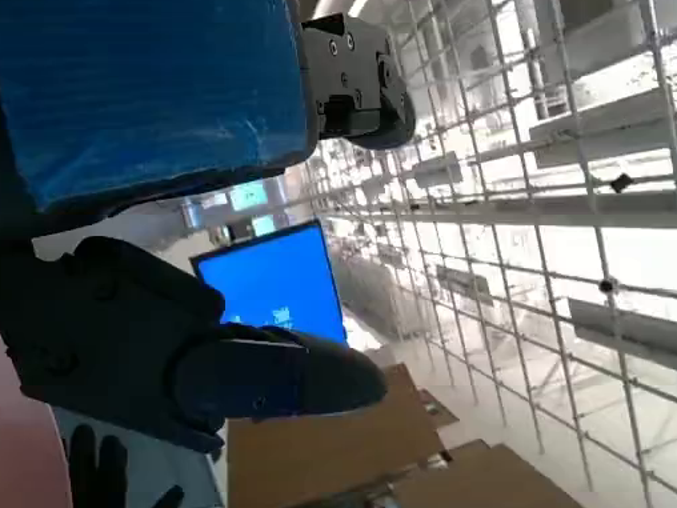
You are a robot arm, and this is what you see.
Operator: How far does pixel (584, 126) lie from the point of view of this shot?
A. 1.63 m
B. 0.86 m
C. 0.46 m
D. 3.06 m
Robot: D
Operator: what is distance of pixel (596, 120) to the camera
A. 2.97 m
B. 4.61 m
C. 1.91 m
D. 1.23 m
Robot: A
Operator: How much is the distance from pixel (357, 287) to pixel (584, 126)?
A. 7.25 m
B. 28.99 m
C. 3.63 m
D. 14.50 m
Robot: C
Operator: what depth is pixel (421, 230) at
A. 1.49 m
B. 3.46 m
C. 2.27 m
D. 5.27 m
Robot: D
Operator: Is it more than 1.3 m from the camera to pixel (629, 459)?
A. Yes
B. No
Robot: A
Operator: What distance separates pixel (276, 300) from the camera?
A. 3.22 m
B. 0.67 m
C. 1.47 m
Robot: C
Operator: Depth estimate for pixel (600, 379), please.
A. 6.85 m
B. 3.48 m
Robot: B
